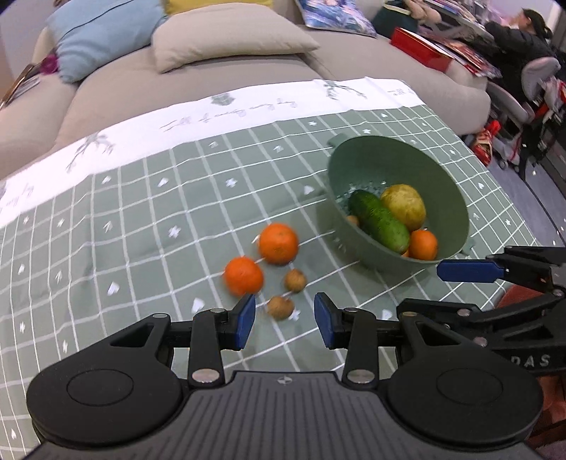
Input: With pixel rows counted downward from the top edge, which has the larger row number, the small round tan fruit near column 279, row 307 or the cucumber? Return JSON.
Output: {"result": "the small round tan fruit"}
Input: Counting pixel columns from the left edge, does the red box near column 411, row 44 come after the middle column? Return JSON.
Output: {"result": "yes"}
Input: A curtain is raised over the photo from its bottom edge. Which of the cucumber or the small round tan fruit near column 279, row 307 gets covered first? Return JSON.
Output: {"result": "the small round tan fruit"}
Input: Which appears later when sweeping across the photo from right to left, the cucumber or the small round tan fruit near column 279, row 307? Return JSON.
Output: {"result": "the small round tan fruit"}
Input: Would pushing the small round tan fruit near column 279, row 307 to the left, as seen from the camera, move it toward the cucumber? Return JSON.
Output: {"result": "no"}
